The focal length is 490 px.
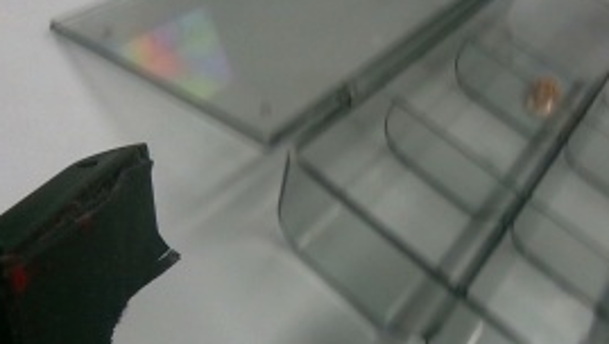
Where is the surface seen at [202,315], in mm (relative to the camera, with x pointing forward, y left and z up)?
(153, 30, -43)

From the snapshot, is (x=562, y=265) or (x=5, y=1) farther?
(x=5, y=1)

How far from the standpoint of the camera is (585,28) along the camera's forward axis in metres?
0.230

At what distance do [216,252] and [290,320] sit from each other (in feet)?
0.108

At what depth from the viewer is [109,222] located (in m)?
0.075

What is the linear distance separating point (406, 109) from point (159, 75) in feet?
0.345

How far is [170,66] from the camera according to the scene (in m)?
0.208

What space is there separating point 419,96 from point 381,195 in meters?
0.060

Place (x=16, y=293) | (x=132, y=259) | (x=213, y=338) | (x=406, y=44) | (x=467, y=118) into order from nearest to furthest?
(x=16, y=293) → (x=132, y=259) → (x=213, y=338) → (x=406, y=44) → (x=467, y=118)

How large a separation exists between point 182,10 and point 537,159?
0.175 metres

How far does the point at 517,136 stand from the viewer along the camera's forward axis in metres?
0.216

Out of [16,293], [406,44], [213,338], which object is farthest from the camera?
[406,44]

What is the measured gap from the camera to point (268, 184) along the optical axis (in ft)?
0.600

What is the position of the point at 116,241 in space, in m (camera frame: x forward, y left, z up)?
(0.078, 0.028, -0.010)

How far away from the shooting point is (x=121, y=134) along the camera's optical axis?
185mm

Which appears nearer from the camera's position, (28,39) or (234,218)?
(234,218)

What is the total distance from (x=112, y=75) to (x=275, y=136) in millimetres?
94

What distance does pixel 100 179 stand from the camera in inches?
3.00

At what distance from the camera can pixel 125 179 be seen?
0.080 metres

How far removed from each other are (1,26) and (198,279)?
137 mm

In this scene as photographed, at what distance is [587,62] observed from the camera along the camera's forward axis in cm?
24.1

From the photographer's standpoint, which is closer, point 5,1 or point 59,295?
point 59,295

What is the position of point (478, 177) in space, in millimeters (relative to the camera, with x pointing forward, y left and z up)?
(198, -72, -2)
